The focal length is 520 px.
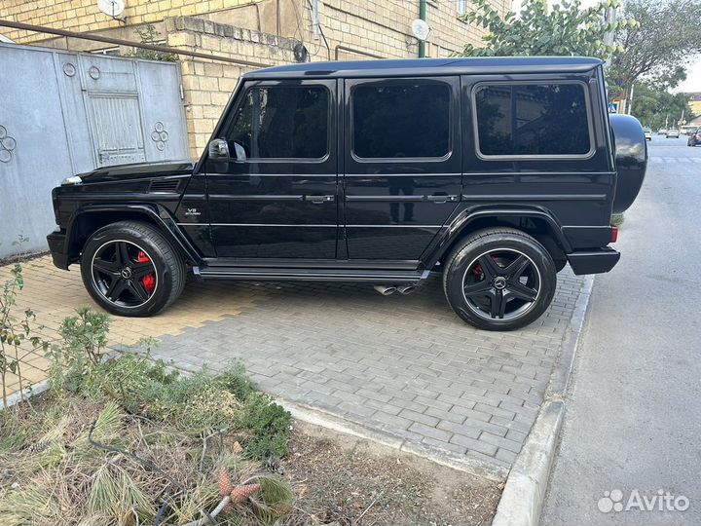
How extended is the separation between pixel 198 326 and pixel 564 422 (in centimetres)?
315

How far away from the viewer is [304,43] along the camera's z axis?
36.4 feet

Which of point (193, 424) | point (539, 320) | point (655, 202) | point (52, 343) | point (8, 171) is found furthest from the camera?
point (655, 202)

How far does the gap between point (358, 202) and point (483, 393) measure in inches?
74.8

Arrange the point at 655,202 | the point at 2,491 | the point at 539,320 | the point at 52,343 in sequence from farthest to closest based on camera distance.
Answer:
the point at 655,202, the point at 539,320, the point at 52,343, the point at 2,491

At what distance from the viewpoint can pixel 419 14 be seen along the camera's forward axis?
15586 mm

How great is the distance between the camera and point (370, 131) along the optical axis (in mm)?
4465

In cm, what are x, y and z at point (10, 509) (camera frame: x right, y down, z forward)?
(-143, 104, 221)

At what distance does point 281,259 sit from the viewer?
4.85 meters

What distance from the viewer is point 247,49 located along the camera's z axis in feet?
31.5

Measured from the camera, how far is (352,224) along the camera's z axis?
4633 millimetres

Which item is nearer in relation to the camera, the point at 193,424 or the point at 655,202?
the point at 193,424

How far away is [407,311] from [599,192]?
2.06m

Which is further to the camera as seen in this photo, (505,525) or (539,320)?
(539,320)

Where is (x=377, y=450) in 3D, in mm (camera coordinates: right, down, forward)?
(150, 1052, 2943)

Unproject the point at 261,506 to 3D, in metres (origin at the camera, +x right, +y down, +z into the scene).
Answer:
(-0.39, 1.07, 2.30)

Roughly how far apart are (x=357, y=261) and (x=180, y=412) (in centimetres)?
223

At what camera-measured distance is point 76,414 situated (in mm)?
2914

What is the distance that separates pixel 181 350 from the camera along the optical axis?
4.27 meters

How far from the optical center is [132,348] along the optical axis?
4.29m

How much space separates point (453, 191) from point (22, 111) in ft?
19.4

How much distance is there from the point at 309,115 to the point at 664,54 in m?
31.9
